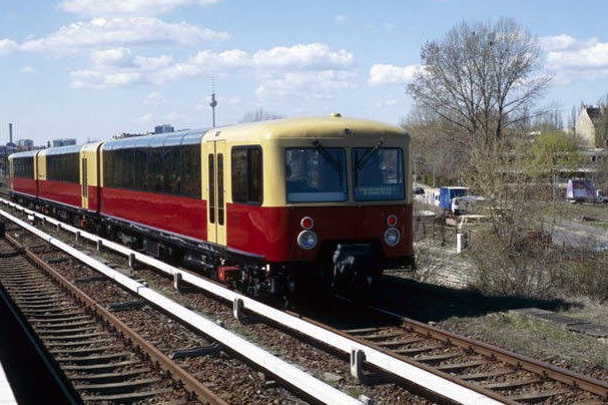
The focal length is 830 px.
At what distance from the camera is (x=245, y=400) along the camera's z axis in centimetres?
804

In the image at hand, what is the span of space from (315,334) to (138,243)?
41.0 ft

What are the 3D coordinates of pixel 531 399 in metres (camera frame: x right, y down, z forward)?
(2.19, 1.90, 7.88)

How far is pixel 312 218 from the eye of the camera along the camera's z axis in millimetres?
11993

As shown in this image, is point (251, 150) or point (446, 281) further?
point (446, 281)

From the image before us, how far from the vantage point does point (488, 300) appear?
13.3m

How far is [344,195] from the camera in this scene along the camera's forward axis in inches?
480

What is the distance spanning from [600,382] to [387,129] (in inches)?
226

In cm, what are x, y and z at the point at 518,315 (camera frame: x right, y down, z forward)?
(308, 162, 1176)

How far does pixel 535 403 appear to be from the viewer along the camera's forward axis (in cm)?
792

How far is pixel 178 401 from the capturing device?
26.4ft

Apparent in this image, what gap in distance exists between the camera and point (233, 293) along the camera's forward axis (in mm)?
12389

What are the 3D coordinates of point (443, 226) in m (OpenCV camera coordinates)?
(6.35, 1.07, 37.40)

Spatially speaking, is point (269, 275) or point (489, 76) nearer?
point (269, 275)

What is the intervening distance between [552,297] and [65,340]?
28.9 ft

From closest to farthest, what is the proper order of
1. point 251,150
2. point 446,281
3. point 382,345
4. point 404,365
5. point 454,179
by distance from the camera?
point 404,365 → point 382,345 → point 251,150 → point 446,281 → point 454,179

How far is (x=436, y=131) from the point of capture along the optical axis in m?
53.6

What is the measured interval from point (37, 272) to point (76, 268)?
34.4 inches

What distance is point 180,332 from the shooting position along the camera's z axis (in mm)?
11443

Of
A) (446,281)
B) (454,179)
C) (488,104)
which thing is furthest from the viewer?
(454,179)

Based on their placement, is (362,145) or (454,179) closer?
(362,145)

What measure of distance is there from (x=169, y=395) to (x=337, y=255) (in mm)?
4217

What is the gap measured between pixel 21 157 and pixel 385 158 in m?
32.5
